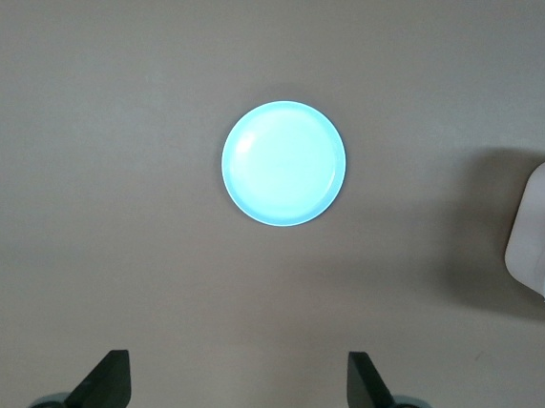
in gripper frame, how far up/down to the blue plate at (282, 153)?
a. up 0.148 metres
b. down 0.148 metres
a. up 0.148 metres
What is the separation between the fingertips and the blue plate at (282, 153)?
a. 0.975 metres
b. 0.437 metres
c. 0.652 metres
b. 0.437 metres
